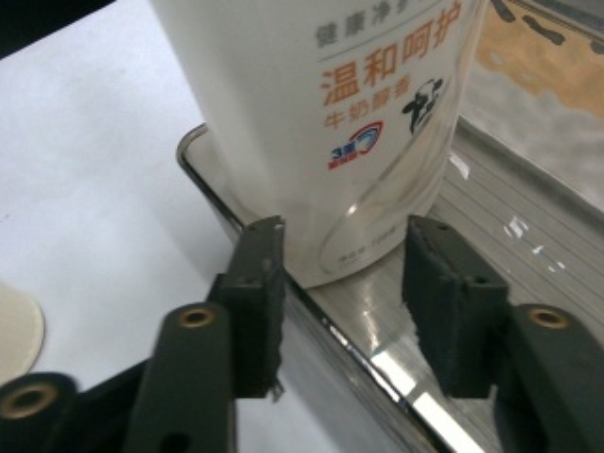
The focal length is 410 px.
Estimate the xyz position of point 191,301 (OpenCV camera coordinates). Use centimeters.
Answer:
(-5.4, 3.6, 20.1)

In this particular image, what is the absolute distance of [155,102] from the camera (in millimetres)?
275

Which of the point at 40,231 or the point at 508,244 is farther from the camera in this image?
the point at 40,231

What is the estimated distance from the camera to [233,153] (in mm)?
118

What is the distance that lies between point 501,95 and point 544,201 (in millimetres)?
58

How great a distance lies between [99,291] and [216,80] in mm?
155

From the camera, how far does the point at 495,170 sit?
216 millimetres

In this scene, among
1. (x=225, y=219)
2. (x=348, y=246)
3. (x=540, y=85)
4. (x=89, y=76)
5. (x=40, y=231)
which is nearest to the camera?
(x=225, y=219)

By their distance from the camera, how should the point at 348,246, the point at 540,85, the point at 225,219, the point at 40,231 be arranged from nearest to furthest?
1. the point at 225,219
2. the point at 348,246
3. the point at 540,85
4. the point at 40,231

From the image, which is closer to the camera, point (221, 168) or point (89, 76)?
point (221, 168)

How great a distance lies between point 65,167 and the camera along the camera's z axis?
0.839ft

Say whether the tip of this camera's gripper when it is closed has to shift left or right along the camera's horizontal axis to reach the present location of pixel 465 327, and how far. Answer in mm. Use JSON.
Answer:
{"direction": "right", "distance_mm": 19}

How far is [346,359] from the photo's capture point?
0.360ft

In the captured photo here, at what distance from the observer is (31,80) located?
0.994 feet

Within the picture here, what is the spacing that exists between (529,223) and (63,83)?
317 mm

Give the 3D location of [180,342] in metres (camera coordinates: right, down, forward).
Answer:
(-0.019, 0.018, 0.064)

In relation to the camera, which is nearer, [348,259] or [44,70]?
[348,259]

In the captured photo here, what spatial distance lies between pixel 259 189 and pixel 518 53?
148 mm

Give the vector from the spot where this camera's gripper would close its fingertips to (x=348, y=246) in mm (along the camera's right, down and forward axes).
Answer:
(8, 1, 50)

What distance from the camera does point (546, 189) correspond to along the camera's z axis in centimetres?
20.7

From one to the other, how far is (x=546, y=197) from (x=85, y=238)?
0.801ft

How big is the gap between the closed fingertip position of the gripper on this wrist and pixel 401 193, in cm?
5.4

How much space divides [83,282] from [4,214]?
0.077m

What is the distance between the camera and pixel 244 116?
0.103m

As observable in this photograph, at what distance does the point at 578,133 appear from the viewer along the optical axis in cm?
18.4

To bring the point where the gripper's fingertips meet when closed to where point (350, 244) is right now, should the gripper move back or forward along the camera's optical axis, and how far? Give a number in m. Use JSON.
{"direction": "forward", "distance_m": 0.049}

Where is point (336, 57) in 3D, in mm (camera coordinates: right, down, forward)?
(8, -38, 92)
